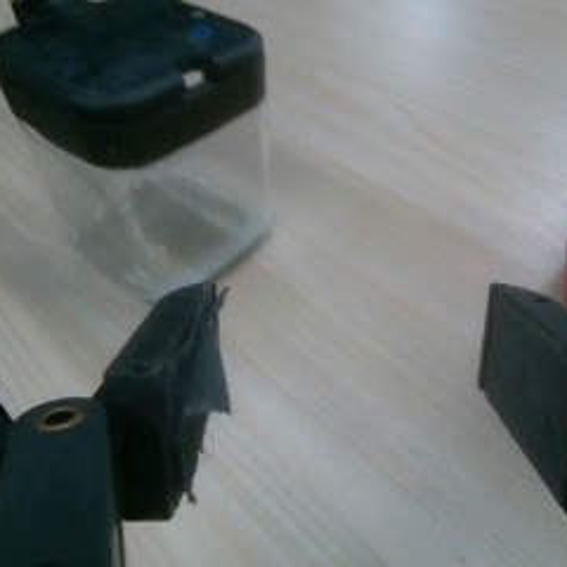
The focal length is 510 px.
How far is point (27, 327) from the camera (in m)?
0.205
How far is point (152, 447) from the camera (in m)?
0.068
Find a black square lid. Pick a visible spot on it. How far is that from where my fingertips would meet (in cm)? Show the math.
Where the fingertips would meet: at (344, 323), depth ≈ 11.2 cm
Black square lid: at (126, 74), depth ≈ 15.3 cm
Forward = object depth - fingertip depth = 15.3 - 11.2 = 4.1 cm
Right of the fingertips ≈ -6.2 cm
Down from the fingertips ≈ -7.1 cm
Total distance = sqrt(forward^2 + right^2 + down^2) = sqrt(4.1^2 + (-6.2)^2 + (-7.1)^2) = 10.3 cm
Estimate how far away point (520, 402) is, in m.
0.089
